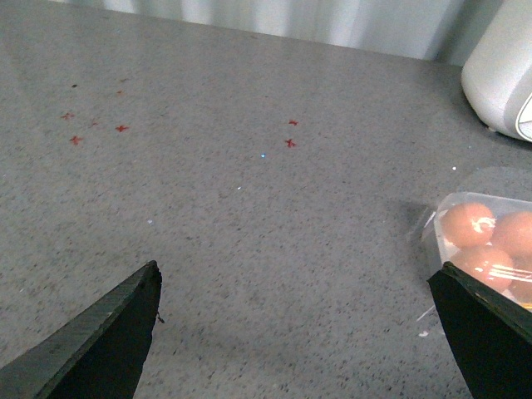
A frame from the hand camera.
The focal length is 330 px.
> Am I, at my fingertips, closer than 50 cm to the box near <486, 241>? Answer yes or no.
yes
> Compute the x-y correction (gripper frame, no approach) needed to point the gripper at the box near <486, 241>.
right by 18.0 cm; down by 9.8 cm
